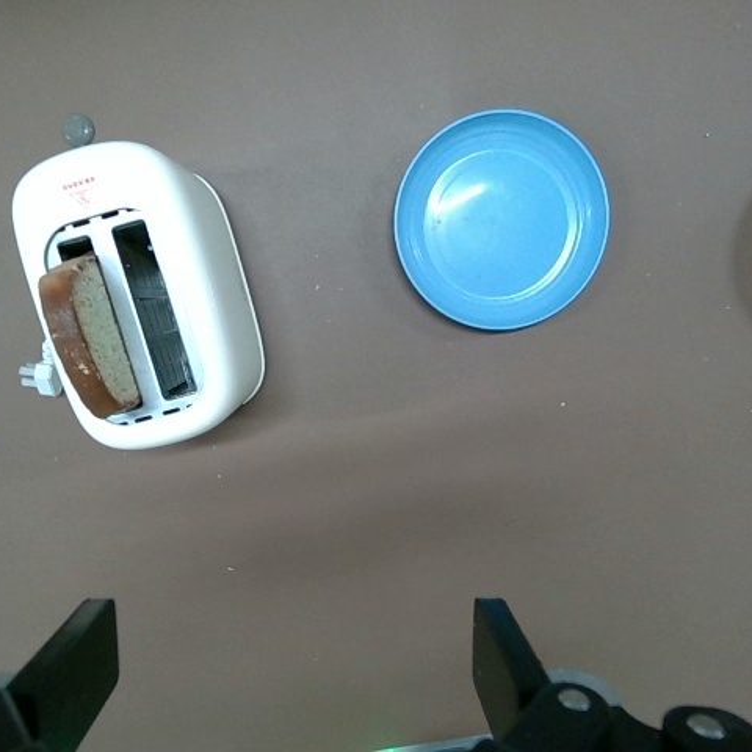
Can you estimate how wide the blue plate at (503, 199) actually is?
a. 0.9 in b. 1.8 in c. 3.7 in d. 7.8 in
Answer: d. 7.8 in
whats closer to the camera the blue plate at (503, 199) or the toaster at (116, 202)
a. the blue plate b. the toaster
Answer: b. the toaster
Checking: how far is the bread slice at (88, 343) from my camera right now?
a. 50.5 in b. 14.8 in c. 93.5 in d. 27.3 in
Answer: b. 14.8 in
